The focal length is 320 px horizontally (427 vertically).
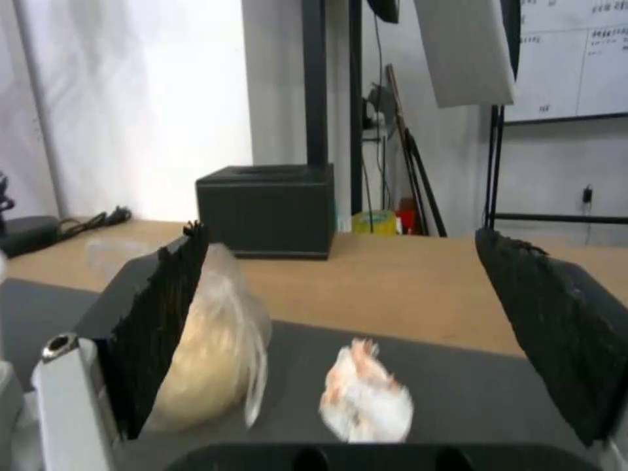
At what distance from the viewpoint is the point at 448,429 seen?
22.3 centimetres

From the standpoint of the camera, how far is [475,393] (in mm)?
248

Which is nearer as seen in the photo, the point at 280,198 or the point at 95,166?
the point at 280,198

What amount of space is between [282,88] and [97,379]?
2.311ft

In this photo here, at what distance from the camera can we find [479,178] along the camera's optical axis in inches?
96.65

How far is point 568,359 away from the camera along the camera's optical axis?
0.083 metres

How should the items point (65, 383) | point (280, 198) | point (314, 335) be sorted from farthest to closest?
point (280, 198) > point (314, 335) > point (65, 383)

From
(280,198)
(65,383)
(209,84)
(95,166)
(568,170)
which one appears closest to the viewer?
(65,383)

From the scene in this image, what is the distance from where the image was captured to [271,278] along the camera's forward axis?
17.10 inches

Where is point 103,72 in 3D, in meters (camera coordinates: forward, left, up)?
(0.687, 0.457, 0.262)

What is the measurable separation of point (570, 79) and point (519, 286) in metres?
2.622

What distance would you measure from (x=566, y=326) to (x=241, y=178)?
1.383 feet

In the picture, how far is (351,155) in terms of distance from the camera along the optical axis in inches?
48.44

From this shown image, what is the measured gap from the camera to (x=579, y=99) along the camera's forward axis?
204.6 centimetres

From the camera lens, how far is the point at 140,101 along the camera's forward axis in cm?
67.5

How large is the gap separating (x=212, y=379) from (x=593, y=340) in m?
0.209

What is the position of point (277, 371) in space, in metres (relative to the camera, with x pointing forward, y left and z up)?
(0.279, 0.032, -0.090)

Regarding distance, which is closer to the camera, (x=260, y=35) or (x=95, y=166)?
(x=260, y=35)

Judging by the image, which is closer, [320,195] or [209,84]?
[320,195]

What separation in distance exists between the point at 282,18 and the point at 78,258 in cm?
53.1

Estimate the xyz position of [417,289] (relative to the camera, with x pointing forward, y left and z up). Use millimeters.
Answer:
(394, -128, -51)

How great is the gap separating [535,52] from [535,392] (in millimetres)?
2433

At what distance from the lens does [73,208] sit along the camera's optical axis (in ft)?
2.612
